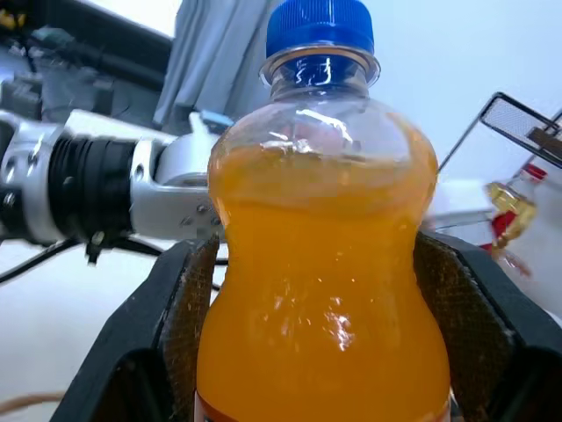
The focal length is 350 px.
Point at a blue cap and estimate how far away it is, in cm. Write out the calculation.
Pixel: (301, 22)
Edges: (268, 28), (372, 26)
Apparent span = √((372 − 268)² + (28 − 26)²) = 104 px
Physical span ≈ 2.7 cm
Distance from the camera = focal length × physical span ÷ apparent span = 350 × 2.7 ÷ 104 = 9.1 cm
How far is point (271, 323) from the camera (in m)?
0.075
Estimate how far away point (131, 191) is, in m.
0.182
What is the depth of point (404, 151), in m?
0.082
